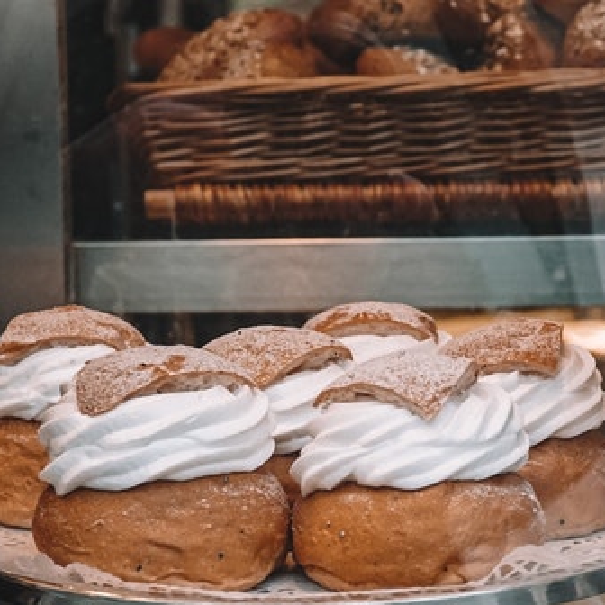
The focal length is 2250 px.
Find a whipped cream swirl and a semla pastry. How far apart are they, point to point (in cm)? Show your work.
Whipped cream swirl: pixel (413, 443), depth ~ 82.1 cm
Semla pastry: pixel (162, 472), depth ~ 81.9 cm
Difference in the image plane ~ 9.2 cm
Depth difference = 82.1 - 81.9 = 0.2 cm
Straight-line distance = sqrt(difference in the image plane**2 + depth difference**2) = sqrt(9.2**2 + 0.2**2) = 9.2 cm
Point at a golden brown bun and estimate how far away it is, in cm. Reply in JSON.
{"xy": [171, 530], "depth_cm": 81.5}
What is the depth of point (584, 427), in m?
0.908
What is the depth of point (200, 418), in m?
0.826
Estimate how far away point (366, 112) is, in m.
1.001
